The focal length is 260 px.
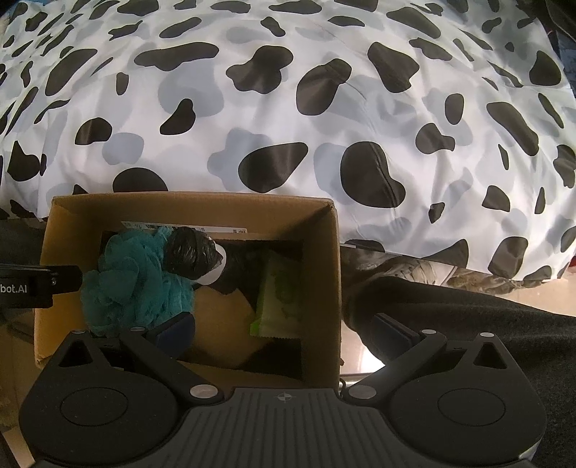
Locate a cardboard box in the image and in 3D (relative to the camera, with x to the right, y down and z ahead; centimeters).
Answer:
(324,274), at (3.0, 1.7, 19.8)

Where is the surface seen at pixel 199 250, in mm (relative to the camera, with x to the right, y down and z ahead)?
(-73, 0, 226)

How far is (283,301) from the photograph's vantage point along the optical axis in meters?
0.268

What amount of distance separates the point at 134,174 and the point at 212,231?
0.102 metres

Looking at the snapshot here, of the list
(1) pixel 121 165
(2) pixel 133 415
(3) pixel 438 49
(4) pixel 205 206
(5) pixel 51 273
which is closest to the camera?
(2) pixel 133 415

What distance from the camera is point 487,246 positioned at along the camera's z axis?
0.265m

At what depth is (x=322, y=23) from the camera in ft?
0.842

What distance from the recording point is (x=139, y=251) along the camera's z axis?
0.723 ft

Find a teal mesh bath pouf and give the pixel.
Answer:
(137,284)

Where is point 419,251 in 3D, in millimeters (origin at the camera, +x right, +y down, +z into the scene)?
(158, 1, 288)

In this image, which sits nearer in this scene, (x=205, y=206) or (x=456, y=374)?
(x=456, y=374)

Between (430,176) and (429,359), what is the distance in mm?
223

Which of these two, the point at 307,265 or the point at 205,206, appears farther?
the point at 307,265

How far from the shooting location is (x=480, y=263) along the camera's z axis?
11.00 inches

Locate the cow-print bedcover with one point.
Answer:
[288,108]

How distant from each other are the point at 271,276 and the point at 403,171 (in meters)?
0.171

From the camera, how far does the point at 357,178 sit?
0.243 m

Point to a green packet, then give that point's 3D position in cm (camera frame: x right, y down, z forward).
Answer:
[281,299], at (-0.3, 4.9, 26.9)

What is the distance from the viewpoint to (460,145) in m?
0.236

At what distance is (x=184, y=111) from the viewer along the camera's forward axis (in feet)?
0.738

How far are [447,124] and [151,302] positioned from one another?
13.97 inches
